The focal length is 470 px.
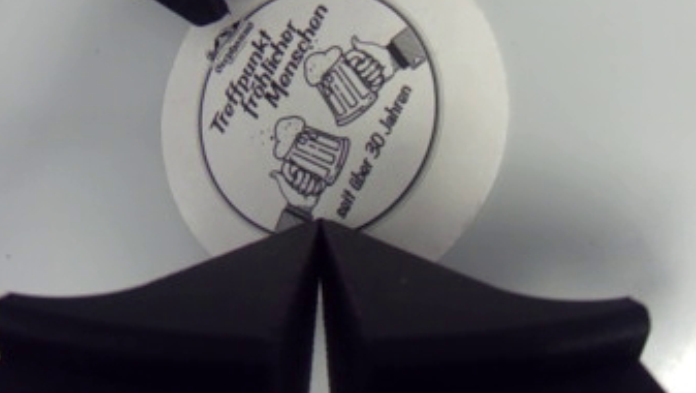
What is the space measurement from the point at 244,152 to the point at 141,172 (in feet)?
0.134

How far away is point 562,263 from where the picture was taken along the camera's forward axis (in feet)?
0.331

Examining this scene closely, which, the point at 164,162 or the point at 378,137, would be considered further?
the point at 164,162

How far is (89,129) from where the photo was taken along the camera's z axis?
152 mm

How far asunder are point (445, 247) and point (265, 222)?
0.048m

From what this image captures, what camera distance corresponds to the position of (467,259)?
108 millimetres

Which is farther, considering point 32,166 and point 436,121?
point 32,166

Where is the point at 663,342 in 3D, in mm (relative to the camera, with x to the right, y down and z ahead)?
(76, 39, 92)

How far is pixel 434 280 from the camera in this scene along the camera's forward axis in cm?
8.7

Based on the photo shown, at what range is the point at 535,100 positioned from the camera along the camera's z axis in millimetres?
103

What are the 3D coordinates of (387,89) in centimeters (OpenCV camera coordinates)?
(1.0, -2.6, 11.4)

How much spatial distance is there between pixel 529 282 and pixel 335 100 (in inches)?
2.61

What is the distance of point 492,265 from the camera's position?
0.106 m

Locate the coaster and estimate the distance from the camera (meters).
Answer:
(345,110), 0.118 meters

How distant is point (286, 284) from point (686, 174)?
0.093 metres

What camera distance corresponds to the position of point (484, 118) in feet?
0.349

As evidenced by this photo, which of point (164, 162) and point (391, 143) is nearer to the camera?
point (391, 143)

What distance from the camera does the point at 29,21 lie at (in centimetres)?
17.1
